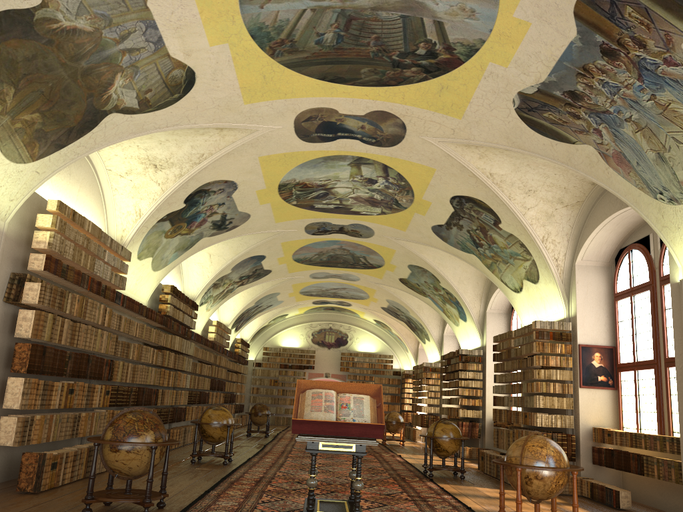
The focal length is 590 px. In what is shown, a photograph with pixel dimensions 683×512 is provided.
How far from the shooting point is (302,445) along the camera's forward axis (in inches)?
855

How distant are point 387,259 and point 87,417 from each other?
539 inches

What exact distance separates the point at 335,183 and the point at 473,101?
5970mm

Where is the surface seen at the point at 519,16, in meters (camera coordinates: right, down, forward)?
(2.53, -3.57, 8.38)

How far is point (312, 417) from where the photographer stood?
797 centimetres

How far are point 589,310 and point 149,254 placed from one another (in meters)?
11.2

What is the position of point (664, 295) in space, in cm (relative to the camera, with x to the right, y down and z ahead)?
(651, 56, 1191)

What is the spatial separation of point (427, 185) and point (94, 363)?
8837 mm

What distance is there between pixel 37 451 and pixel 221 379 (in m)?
19.7

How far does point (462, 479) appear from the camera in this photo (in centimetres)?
1454

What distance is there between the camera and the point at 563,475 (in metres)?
8.25

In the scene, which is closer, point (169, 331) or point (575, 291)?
point (575, 291)

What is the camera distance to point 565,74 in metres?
9.06

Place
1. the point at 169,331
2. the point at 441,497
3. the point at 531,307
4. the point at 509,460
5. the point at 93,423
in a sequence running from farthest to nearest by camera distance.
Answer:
the point at 169,331, the point at 531,307, the point at 93,423, the point at 441,497, the point at 509,460

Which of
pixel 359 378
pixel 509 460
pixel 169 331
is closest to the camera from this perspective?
pixel 509 460

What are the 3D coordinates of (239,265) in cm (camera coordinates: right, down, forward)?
(-386, -8, 2244)

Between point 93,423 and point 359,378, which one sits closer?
point 93,423

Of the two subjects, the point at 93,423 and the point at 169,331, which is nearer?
the point at 93,423

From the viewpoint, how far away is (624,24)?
767cm

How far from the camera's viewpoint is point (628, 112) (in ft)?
29.3

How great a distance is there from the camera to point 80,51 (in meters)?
8.35

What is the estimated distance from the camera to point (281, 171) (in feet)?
49.5

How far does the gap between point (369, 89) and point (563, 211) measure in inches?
223
